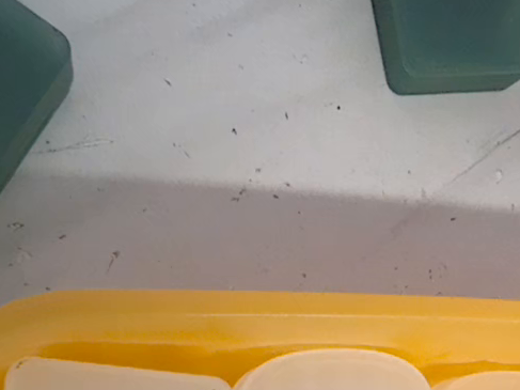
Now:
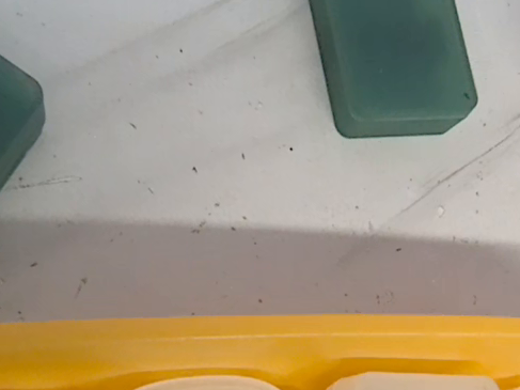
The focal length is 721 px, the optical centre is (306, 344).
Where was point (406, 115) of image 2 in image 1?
[465, 70]
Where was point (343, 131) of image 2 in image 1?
[395, 88]
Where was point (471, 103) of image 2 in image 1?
out of view
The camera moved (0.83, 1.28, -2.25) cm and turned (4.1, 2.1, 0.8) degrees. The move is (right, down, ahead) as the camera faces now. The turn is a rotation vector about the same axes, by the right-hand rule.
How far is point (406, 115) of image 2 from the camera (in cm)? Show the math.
Same point in image 1: (465, 70)
Lens distortion: small, but non-square pixels can throw off triangulation
Depth ≈ 34.3 cm
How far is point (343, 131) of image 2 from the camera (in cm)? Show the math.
Same point in image 1: (395, 88)
Lens distortion: small, but non-square pixels can throw off triangulation
Depth ≈ 35.0 cm
